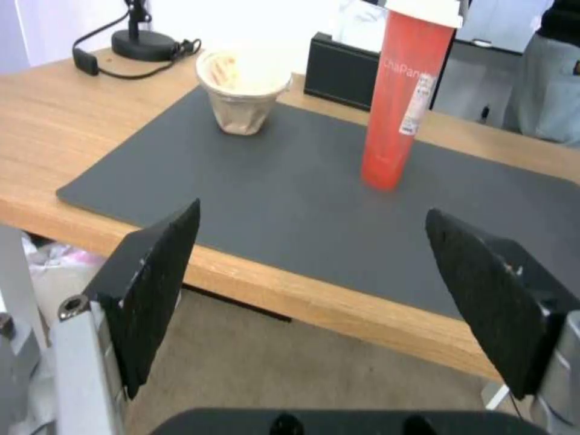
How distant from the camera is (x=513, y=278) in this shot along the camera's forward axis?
0.083 metres

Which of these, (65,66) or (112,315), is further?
(65,66)

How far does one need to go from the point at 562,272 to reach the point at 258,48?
2.456 feet

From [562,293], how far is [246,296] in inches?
8.63

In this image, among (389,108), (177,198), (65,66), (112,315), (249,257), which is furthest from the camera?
(65,66)

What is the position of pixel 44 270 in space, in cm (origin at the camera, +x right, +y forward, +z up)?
(-67.5, 81.8, -11.3)

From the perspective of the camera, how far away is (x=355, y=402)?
108.4 centimetres

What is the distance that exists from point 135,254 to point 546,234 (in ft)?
1.692

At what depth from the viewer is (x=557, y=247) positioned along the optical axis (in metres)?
0.389

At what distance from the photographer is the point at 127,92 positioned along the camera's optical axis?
504 millimetres

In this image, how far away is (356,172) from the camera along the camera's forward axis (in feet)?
1.447

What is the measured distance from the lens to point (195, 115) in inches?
18.97

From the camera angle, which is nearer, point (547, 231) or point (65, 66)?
point (547, 231)

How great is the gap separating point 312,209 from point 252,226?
7.9cm

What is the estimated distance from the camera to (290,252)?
291 millimetres

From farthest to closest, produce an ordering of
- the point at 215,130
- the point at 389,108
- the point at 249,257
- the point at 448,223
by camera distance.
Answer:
the point at 215,130 > the point at 389,108 > the point at 249,257 > the point at 448,223

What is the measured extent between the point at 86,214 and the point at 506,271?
1.057ft

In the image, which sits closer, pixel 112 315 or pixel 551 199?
pixel 112 315

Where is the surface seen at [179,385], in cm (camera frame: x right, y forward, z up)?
(-37.9, 103.1, -44.3)

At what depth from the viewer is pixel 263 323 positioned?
126.3 centimetres

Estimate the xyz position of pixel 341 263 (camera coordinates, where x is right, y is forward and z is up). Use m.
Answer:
(0.054, 0.294, -0.035)

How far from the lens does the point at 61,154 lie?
34.4 centimetres

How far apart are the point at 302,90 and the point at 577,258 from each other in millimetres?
544
